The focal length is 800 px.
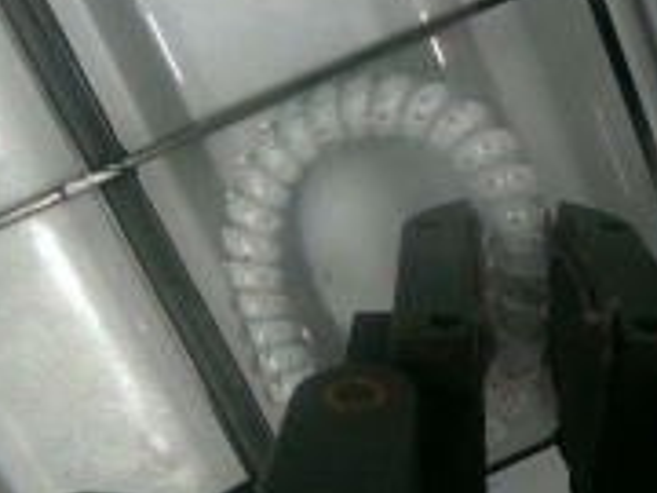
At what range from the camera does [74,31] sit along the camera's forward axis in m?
0.121

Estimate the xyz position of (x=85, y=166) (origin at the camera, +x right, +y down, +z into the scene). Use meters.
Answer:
(-0.036, -0.012, 0.125)

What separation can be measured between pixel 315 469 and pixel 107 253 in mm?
76

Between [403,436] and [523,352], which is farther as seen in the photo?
[523,352]

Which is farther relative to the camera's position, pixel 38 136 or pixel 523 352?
pixel 38 136

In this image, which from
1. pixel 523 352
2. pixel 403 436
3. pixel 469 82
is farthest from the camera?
pixel 469 82

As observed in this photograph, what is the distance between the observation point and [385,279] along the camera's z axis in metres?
0.125

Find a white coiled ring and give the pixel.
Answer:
(301, 206)

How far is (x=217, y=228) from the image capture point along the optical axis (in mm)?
124

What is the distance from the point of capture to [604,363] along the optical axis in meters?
0.072

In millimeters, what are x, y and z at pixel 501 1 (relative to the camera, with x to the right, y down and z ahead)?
(27, -38, 119)

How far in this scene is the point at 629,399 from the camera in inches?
2.78

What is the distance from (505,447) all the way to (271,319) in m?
0.044

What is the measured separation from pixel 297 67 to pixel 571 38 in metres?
0.043

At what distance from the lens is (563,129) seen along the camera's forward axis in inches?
4.86

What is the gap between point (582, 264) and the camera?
0.085 metres

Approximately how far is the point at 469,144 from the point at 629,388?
39 millimetres

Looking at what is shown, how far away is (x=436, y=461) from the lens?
0.246 ft
